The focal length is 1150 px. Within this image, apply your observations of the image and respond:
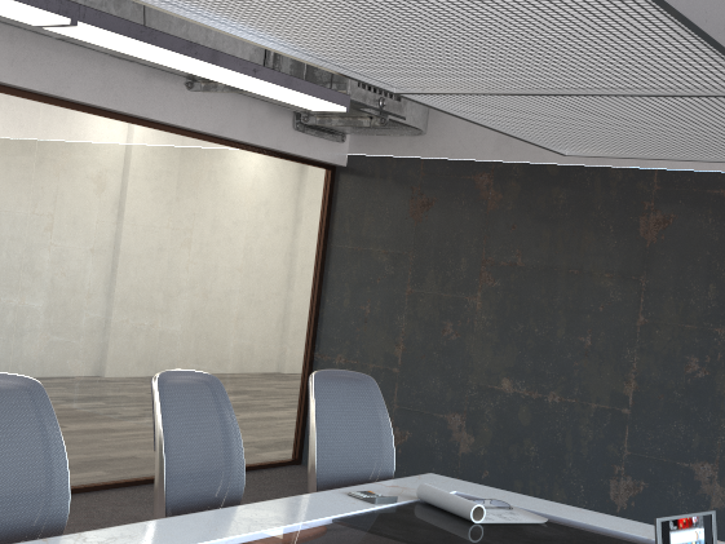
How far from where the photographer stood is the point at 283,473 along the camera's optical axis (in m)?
8.84

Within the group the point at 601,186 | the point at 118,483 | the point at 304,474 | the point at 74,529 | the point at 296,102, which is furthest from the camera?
the point at 304,474

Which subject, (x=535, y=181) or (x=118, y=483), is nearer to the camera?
(x=118, y=483)

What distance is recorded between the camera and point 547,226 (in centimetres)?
834

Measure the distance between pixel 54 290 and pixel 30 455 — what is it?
3418mm

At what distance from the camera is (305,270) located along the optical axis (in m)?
9.15

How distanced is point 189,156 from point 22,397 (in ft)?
14.2

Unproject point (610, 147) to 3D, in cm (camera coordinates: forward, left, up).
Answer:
(530, -112, 56)

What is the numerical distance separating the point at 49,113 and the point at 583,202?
3.76m

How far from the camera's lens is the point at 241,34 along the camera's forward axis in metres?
3.42

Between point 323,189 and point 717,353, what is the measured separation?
3.27 metres

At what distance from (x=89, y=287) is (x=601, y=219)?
355 centimetres

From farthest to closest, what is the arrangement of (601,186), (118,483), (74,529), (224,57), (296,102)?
(601,186) → (118,483) → (74,529) → (296,102) → (224,57)

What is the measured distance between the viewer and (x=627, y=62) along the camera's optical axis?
334 centimetres

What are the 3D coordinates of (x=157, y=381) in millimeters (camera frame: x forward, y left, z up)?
(4240, 766, -410)

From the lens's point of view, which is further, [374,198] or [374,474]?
[374,198]

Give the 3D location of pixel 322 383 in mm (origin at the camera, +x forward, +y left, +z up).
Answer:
(5133, 181, -495)

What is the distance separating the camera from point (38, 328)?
22.3 feet

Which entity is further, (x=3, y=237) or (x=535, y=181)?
(x=535, y=181)

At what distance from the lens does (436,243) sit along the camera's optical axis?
8800 mm

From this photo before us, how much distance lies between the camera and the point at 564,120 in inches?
181

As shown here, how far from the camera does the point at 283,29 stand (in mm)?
3343

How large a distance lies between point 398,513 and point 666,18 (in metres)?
2.25
